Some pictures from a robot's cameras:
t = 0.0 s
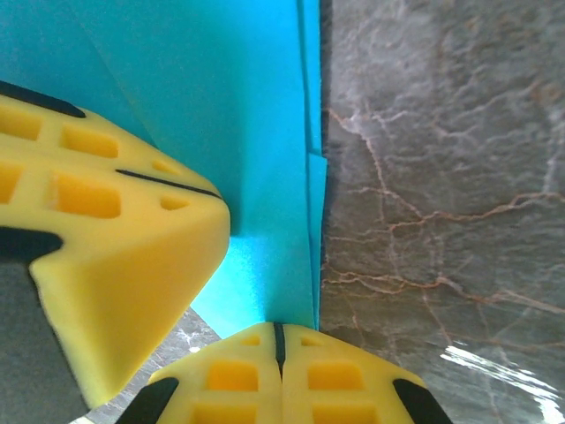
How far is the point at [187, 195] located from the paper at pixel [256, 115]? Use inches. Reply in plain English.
Around 0.8 in, point to point.
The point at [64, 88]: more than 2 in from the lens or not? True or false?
True.
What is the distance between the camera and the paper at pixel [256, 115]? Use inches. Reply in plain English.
That's 2.3 in.
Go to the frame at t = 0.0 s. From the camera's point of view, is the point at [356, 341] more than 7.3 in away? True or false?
False.
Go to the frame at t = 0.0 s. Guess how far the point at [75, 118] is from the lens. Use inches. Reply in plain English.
2.8 in or so.
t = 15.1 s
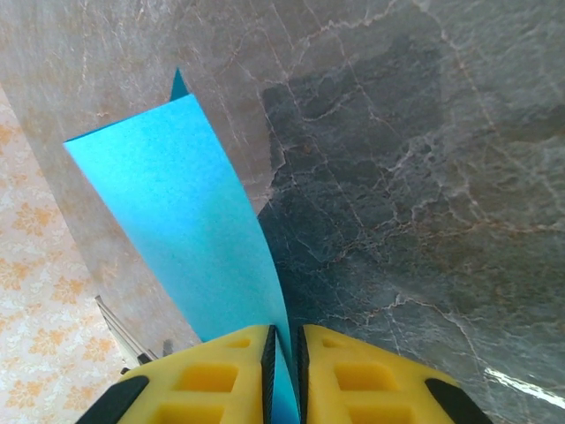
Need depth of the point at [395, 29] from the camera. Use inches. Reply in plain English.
About 2.9 in from the camera.
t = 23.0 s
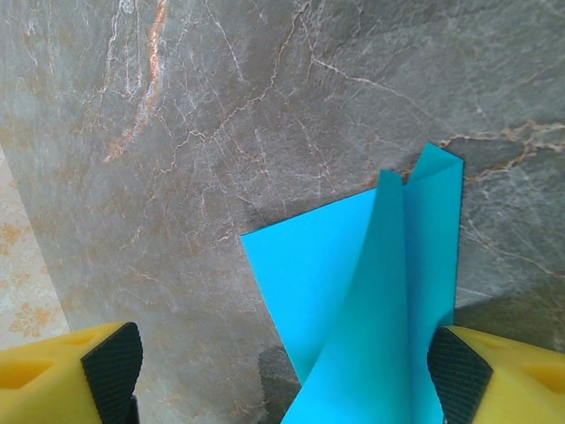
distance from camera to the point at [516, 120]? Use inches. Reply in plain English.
The point at [516, 120] sits about 2.6 in away.
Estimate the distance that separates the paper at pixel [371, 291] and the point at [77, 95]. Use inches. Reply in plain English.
Estimated: 8.8 in.
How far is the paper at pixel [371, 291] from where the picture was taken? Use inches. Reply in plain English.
3.4 in or so.
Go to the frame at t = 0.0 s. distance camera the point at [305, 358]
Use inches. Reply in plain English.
Around 2.7 in.
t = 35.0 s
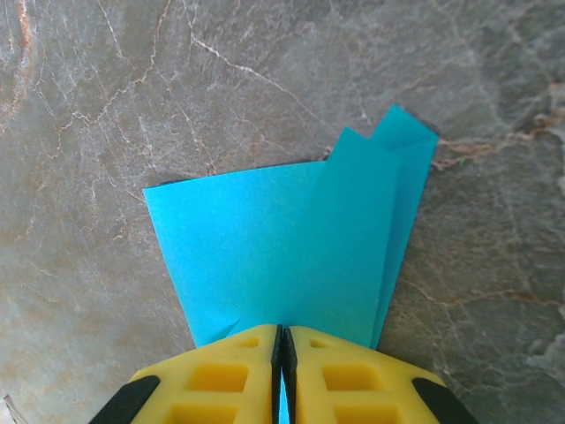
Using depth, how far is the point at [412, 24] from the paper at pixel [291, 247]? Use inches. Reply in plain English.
It's about 2.0 in.
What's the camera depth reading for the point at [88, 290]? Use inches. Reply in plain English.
Around 6.7 in.
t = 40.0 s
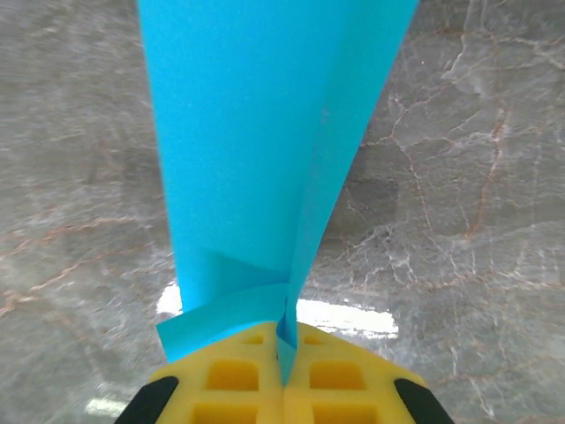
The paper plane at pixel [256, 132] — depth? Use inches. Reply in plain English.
The depth is 4.4 in.
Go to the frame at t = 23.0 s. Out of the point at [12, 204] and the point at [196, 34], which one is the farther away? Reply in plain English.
It would be the point at [12, 204].
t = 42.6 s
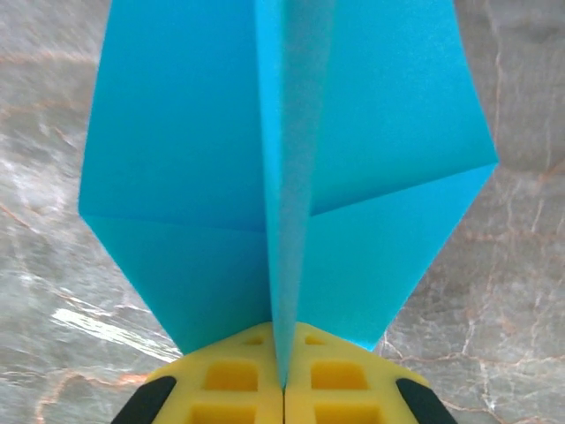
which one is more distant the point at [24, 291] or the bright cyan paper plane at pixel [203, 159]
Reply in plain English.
It would be the point at [24, 291].
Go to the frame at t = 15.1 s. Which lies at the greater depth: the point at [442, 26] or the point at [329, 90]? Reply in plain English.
Looks like the point at [329, 90].
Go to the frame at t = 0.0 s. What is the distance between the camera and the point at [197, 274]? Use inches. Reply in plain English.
It's roughly 2.6 in from the lens.
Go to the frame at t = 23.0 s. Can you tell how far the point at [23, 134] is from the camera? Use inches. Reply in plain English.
Somewhere near 13.8 in.
